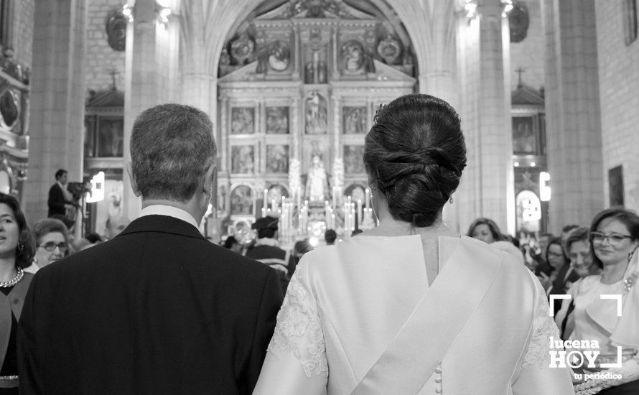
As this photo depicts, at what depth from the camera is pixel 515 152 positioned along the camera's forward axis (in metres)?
26.6

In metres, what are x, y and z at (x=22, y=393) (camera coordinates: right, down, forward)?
(-0.86, 0.57, 2.02)

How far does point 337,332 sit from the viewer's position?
173 cm

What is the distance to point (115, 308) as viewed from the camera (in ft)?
6.42

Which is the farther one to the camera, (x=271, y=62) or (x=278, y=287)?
(x=271, y=62)

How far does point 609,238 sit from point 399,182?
8.76 feet

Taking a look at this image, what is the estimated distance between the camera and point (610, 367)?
3625 millimetres

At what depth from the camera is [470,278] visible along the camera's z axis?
1730mm

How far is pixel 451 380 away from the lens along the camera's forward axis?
170 cm

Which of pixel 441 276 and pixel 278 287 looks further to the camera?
pixel 278 287

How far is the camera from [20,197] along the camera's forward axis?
69.2 ft

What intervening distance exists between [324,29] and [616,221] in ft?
90.8

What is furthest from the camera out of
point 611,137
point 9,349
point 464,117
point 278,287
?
point 464,117

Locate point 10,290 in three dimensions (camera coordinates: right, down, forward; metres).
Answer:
(-1.36, 0.41, 3.07)

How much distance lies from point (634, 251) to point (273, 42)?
28042 mm

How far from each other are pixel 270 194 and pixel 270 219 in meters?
22.8

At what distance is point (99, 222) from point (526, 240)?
15885mm

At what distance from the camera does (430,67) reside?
28.9m

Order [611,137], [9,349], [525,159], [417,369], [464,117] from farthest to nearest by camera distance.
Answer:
[525,159]
[464,117]
[611,137]
[9,349]
[417,369]

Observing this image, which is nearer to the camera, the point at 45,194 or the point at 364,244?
the point at 364,244

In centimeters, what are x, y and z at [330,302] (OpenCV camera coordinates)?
(3, 26, 173)

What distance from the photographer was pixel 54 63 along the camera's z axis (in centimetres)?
1310

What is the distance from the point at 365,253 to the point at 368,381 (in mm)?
312
